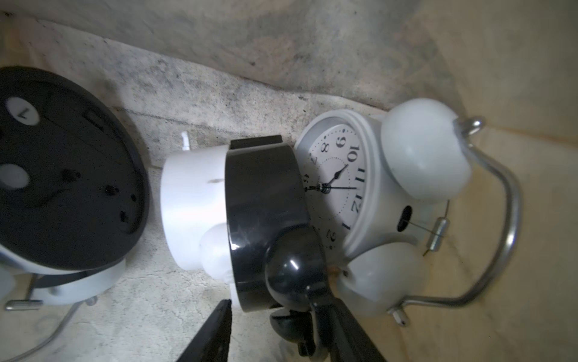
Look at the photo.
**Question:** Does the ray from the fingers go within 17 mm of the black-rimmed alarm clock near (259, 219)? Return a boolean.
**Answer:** False

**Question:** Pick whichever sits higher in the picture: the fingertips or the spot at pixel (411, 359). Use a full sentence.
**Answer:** In the picture, the fingertips appear higher than the spot at pixel (411, 359).

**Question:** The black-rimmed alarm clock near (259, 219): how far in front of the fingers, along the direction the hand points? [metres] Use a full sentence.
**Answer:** In the gripper's forward direction, the gap from the tips to the black-rimmed alarm clock near (259, 219) measures 0.022 m.

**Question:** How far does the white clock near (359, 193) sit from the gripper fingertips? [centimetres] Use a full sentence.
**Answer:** The white clock near (359, 193) sits 6.8 cm from the gripper's fingertips.

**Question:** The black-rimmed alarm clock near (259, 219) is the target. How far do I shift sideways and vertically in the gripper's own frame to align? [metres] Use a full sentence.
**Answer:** To line the gripper up with the black-rimmed alarm clock near (259, 219) in its own frame, it should move 0.011 m to the left and 0.030 m up.

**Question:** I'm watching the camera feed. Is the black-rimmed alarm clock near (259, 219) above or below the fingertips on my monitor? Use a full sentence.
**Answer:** In the photo, the black-rimmed alarm clock near (259, 219) is above the fingertips.

